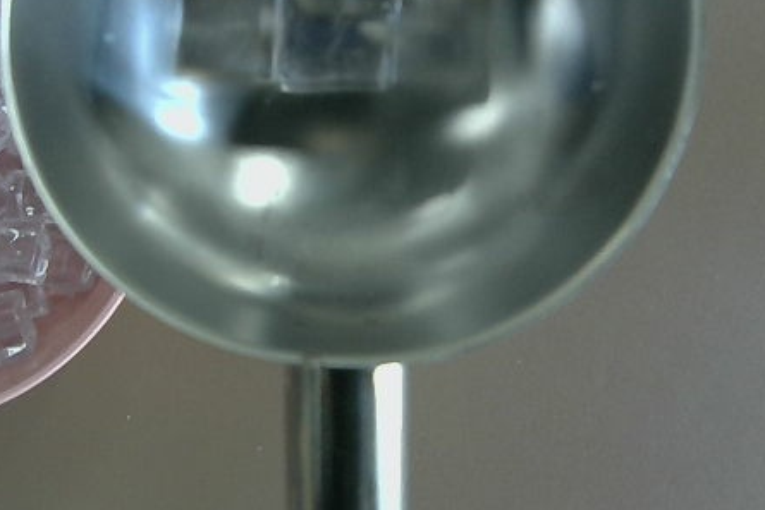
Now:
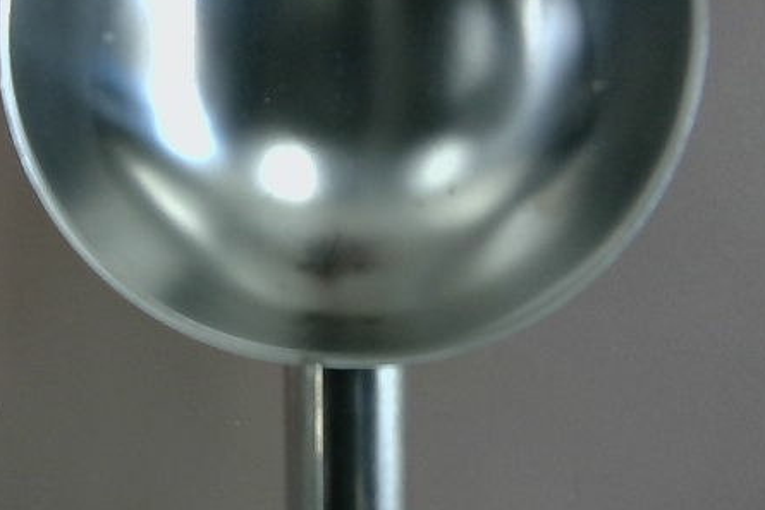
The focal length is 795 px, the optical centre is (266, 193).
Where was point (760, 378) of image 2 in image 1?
out of view
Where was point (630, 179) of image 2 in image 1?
on the gripper
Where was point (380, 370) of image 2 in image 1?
on the gripper
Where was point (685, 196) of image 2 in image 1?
out of view
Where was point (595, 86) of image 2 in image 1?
moved
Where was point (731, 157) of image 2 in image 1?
out of view
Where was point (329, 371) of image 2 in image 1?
on the gripper
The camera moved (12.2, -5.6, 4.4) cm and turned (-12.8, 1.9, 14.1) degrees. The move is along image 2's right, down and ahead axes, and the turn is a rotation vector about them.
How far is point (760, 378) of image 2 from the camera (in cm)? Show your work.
Match in image 1: out of view, so can't triangulate
Depth by eye ≈ 33.9 cm
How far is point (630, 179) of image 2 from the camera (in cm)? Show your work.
Match in image 1: it moves with the camera, so can't triangulate
Depth by eye ≈ 12.4 cm
